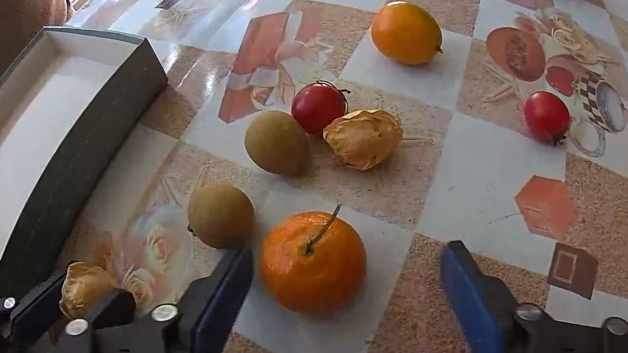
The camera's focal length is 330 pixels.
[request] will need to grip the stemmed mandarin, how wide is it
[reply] 3.5 centimetres
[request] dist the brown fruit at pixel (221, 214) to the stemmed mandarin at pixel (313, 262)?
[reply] 4.2 centimetres
